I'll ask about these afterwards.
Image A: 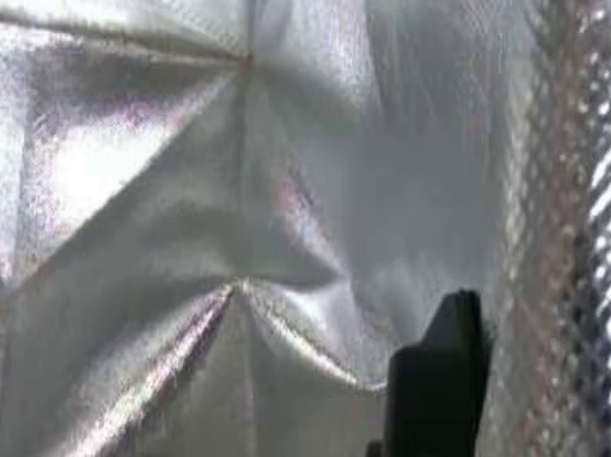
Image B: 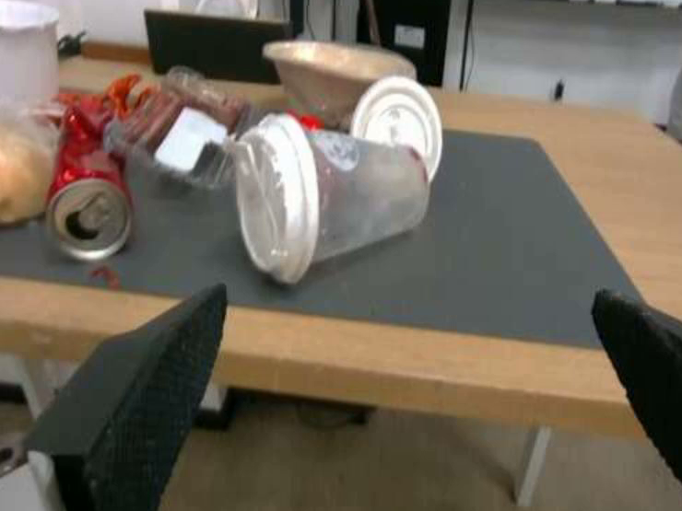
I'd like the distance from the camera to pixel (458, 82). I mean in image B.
approximately 275.0cm

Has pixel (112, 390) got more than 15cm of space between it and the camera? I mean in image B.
no

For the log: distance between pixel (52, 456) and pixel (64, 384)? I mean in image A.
approximately 2.2cm

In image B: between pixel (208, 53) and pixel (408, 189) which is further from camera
pixel (208, 53)

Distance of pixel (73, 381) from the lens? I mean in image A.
approximately 26.9cm

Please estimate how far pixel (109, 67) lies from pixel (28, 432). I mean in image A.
approximately 12.3cm

